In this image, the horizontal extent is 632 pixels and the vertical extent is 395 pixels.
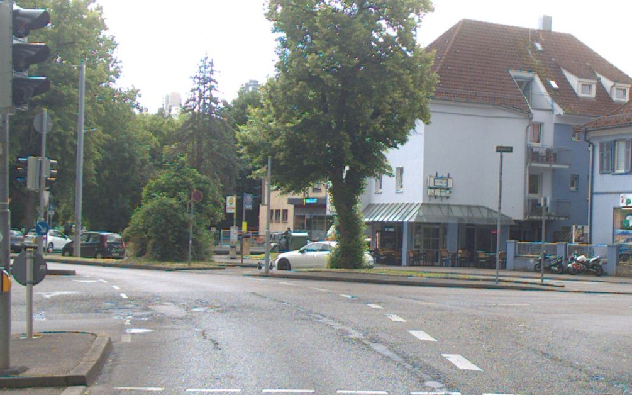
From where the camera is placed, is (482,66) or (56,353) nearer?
(56,353)

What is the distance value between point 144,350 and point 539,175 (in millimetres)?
48849

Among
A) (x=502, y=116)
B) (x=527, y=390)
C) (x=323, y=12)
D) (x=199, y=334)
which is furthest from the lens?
(x=502, y=116)

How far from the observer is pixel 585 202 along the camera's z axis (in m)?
59.9

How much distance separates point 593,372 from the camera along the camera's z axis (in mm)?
11444

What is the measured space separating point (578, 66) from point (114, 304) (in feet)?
159

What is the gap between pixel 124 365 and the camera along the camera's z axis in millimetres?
11397

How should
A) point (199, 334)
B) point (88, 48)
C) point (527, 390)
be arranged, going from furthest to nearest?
point (88, 48) > point (199, 334) > point (527, 390)

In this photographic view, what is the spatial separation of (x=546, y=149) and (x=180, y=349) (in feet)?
160

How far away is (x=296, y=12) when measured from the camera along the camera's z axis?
118 feet

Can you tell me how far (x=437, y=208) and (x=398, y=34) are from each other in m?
21.8

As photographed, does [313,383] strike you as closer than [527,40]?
Yes

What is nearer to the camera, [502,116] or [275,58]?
[275,58]

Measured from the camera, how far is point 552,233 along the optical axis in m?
58.9

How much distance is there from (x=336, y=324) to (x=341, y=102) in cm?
2118

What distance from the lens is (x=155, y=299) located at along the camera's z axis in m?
21.9

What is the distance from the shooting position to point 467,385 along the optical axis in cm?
994

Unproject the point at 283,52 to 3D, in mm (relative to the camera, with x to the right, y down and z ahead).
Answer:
(-1184, -5110, 37985)

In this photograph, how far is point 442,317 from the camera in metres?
18.7

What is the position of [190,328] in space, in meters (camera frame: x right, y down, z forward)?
(-1.91, 1.92, 15.74)

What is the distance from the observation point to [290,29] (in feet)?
115

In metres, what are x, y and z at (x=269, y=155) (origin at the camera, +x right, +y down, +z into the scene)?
(-1.72, -1.50, 38.37)

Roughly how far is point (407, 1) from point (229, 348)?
23445 mm
